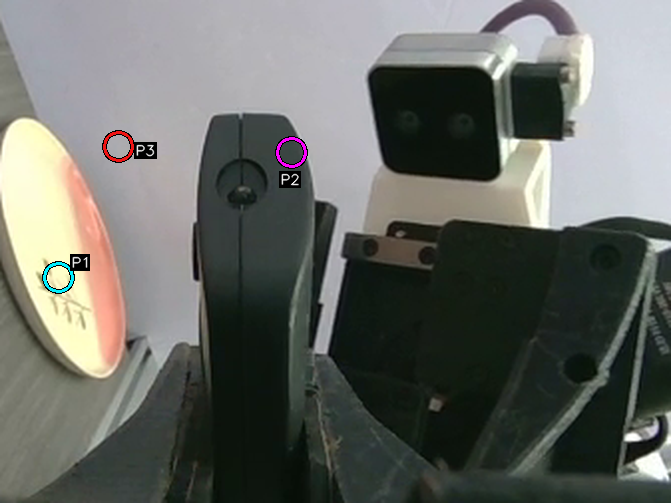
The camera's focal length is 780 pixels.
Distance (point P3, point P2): 25.5in
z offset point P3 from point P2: 24.1in
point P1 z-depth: 22.6in
